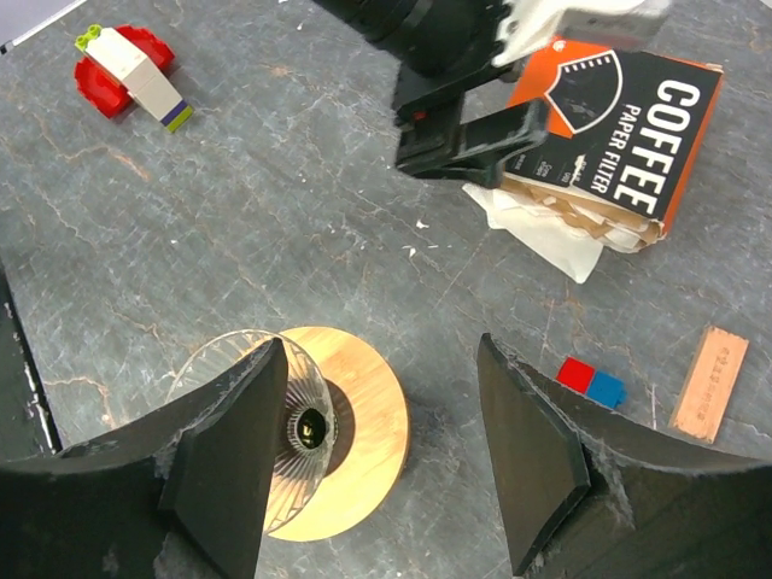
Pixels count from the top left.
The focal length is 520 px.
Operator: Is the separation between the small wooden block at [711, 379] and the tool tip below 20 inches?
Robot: yes
